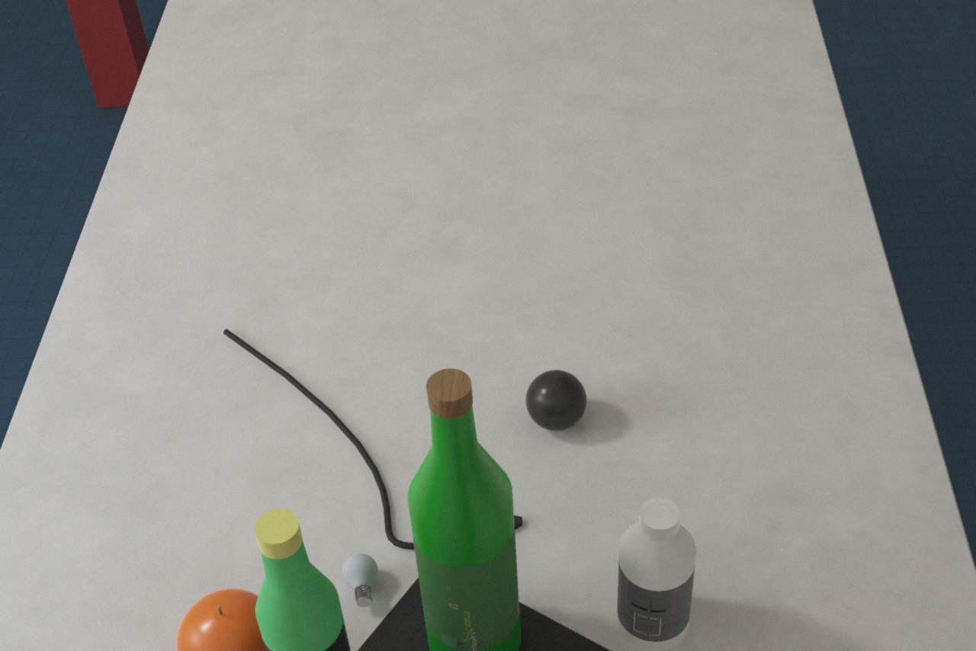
the ball at (556,400) to the bottle at (295,591) straight line (cm): 37
camera depth of the ball (cm): 121
width across the ball (cm): 6
camera-to-bottle at (295,591) distance (cm): 92
